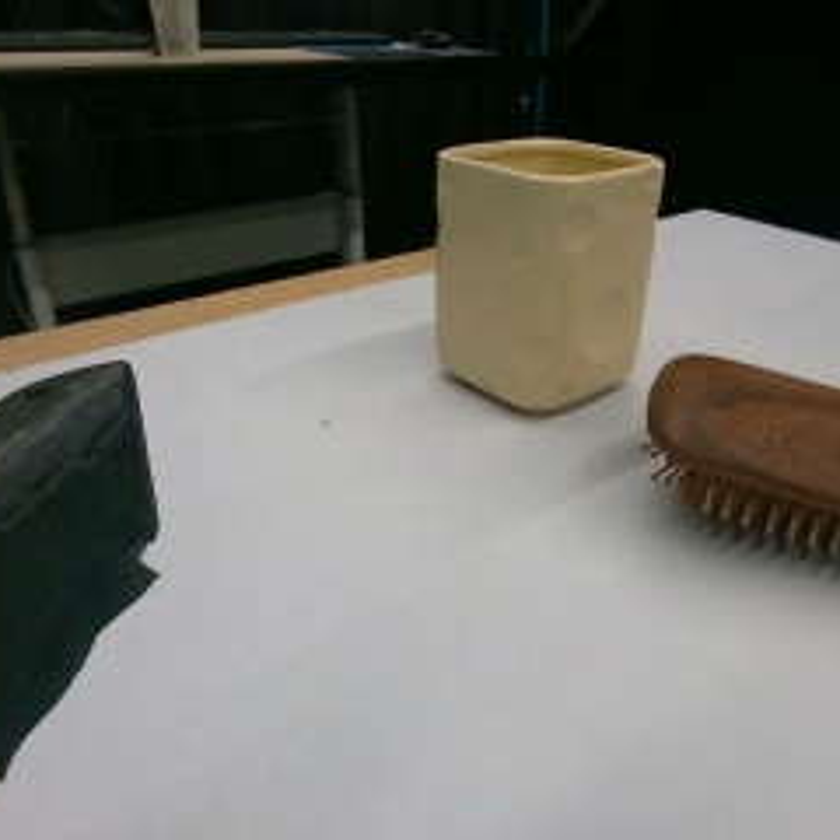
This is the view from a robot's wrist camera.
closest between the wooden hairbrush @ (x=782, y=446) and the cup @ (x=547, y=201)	the wooden hairbrush
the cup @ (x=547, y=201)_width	9.5 centimeters
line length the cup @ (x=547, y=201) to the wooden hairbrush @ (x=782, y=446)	13.0 centimeters
